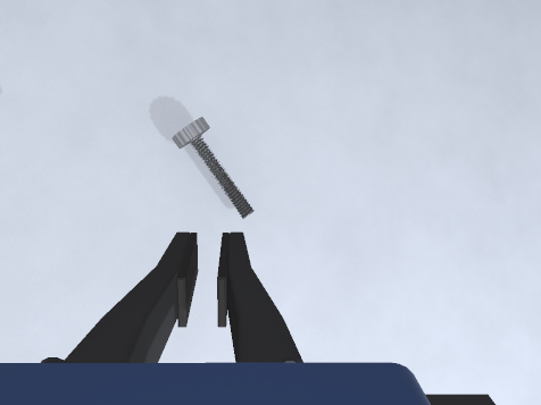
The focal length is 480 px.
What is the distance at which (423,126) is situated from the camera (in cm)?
31.5

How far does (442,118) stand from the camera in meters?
0.322

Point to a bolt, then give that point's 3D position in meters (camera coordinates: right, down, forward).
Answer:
(209, 161), at (-0.031, -0.021, 0.244)

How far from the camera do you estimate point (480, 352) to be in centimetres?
31.2

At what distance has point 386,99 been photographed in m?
0.307

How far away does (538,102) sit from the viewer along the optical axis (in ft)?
1.172

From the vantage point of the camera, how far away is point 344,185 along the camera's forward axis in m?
0.288

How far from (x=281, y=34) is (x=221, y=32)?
0.037 meters

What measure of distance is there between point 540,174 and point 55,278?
1.055ft

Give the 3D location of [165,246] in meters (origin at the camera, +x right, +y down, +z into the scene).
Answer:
(-0.053, 0.023, 0.244)

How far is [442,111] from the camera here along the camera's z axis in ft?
1.059

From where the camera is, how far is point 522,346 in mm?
325

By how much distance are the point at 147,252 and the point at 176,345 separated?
4.9 centimetres

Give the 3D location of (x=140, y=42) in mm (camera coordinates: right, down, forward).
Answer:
(-68, -84, 251)
